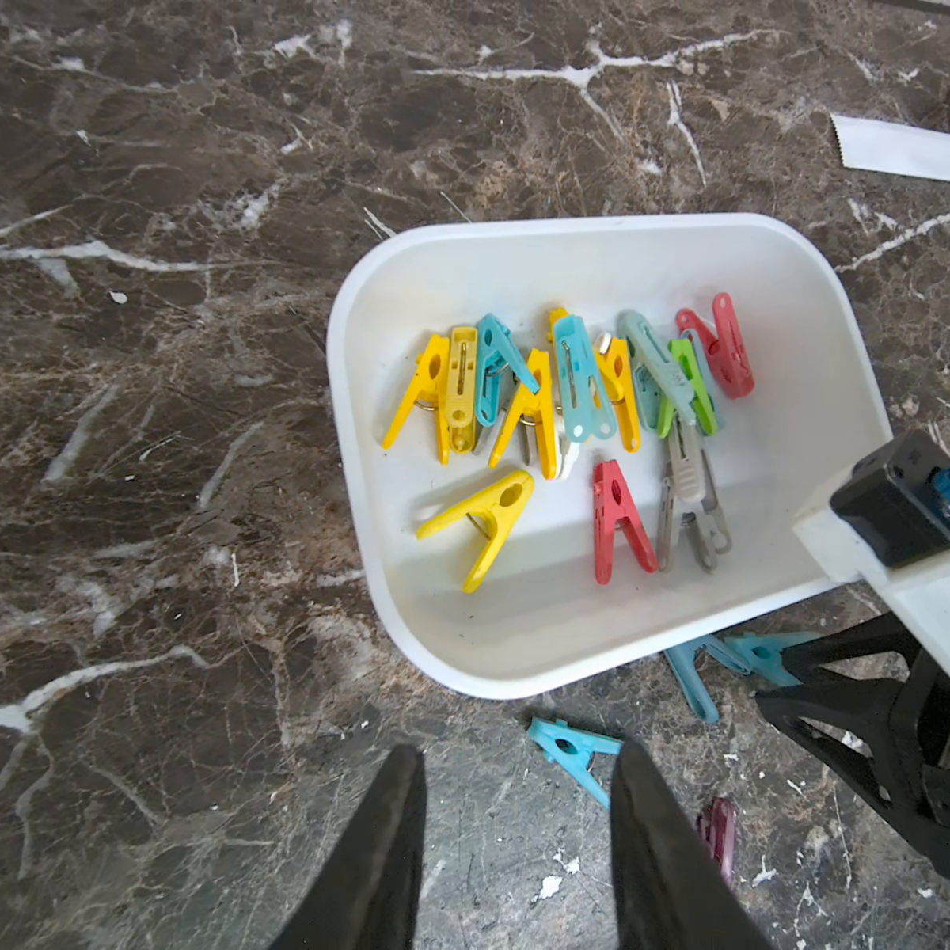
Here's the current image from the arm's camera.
sideways alignment to the clothespins: Right: 3.1 cm
the clothespins vertical offset from gripper line, tool frame: Up: 1.4 cm
the clothespins depth value: 23.8 cm
